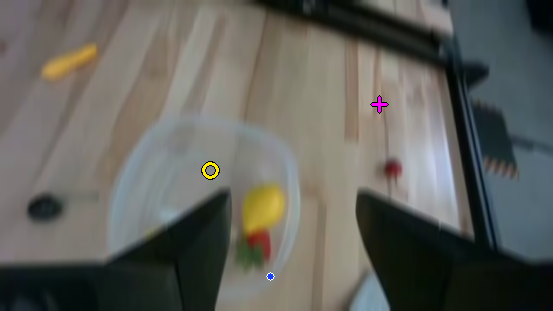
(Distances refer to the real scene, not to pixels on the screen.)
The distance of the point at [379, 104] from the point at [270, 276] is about 12.1 inches.
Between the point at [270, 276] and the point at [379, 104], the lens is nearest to the point at [270, 276].
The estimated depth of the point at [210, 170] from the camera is 12.9 inches.
